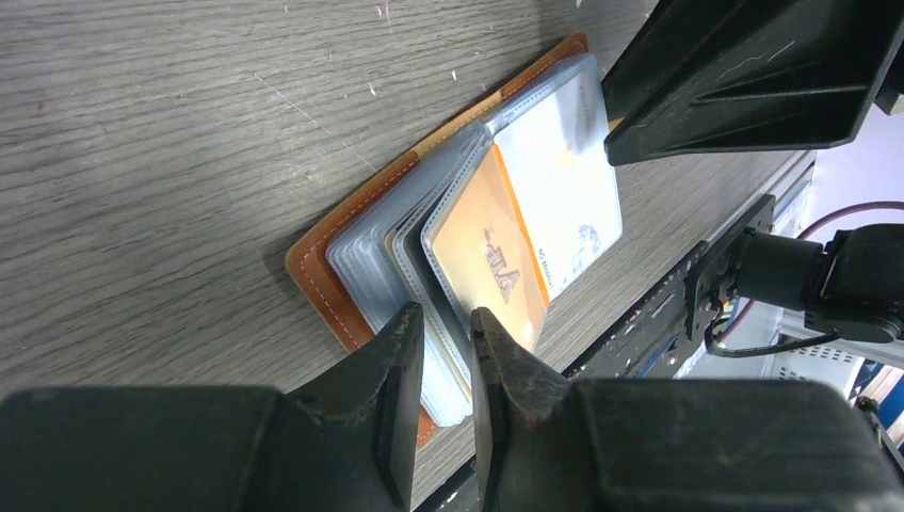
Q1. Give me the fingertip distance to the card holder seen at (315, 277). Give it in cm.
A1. 4.2 cm

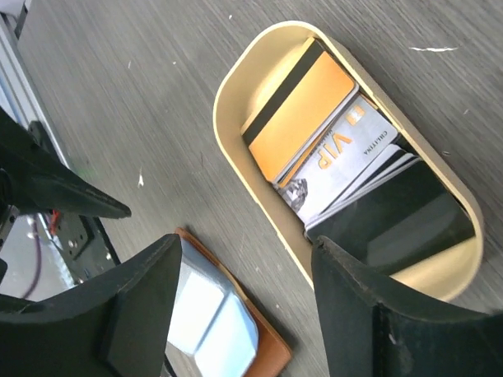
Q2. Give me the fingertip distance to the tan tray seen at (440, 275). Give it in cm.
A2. 12.9 cm

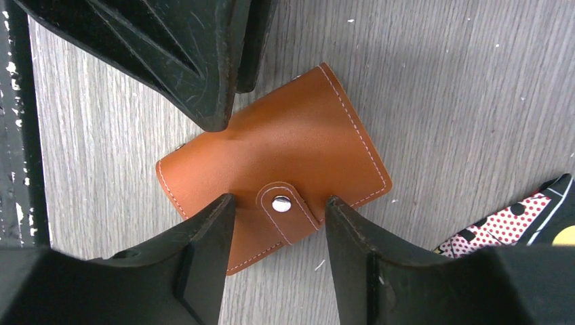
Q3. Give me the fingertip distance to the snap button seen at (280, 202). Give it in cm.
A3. 0.7 cm

